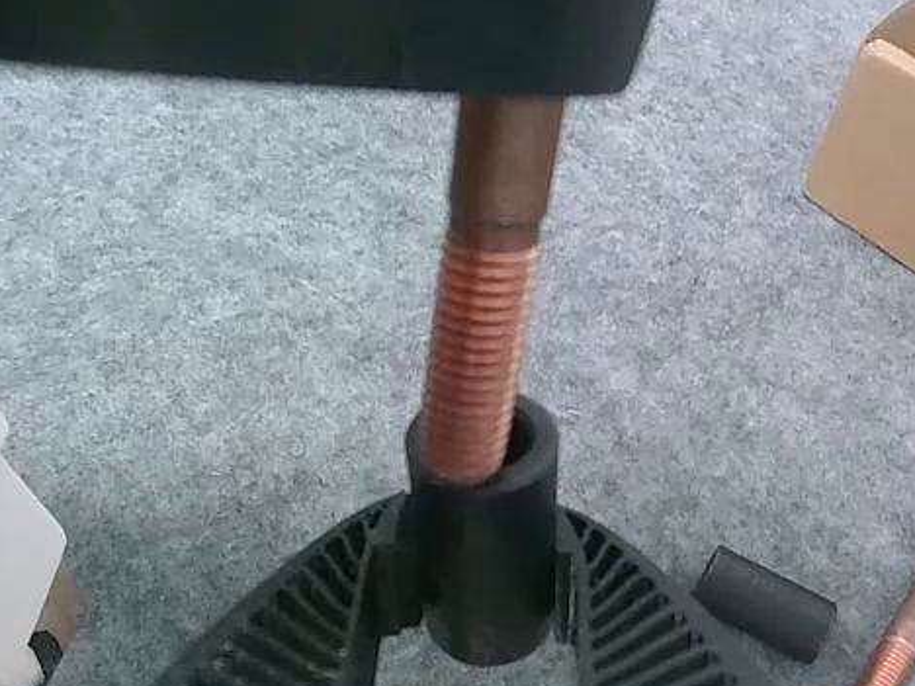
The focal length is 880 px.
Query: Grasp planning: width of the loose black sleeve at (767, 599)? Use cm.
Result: 1.7 centimetres
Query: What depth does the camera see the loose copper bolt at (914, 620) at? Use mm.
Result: 236 millimetres
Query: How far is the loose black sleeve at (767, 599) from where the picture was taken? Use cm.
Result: 22.9 centimetres
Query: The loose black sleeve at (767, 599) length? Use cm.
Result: 3.4 centimetres
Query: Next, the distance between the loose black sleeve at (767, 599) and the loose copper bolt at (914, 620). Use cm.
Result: 4.2 centimetres
